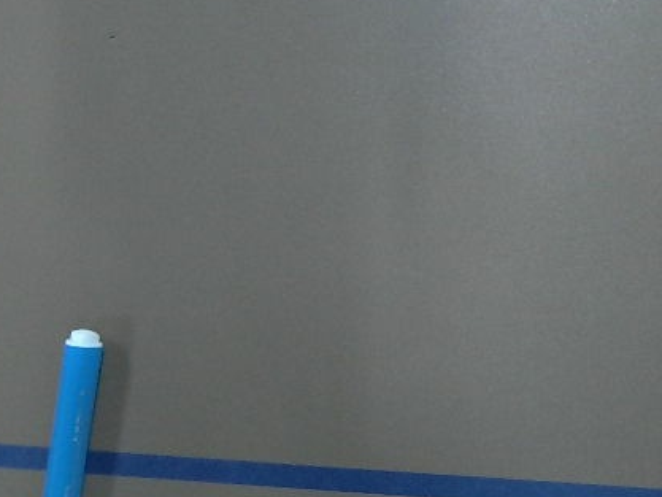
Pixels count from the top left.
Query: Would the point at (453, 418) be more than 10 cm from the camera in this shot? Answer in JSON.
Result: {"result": true}
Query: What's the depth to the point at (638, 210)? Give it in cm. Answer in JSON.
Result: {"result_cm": 30.6}
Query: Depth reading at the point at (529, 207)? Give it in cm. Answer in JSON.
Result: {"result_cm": 31.0}
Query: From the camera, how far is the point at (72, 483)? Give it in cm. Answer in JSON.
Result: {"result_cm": 31.1}
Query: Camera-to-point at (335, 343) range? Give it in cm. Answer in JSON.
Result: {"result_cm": 31.4}
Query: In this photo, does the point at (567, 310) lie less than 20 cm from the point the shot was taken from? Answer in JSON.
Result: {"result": false}
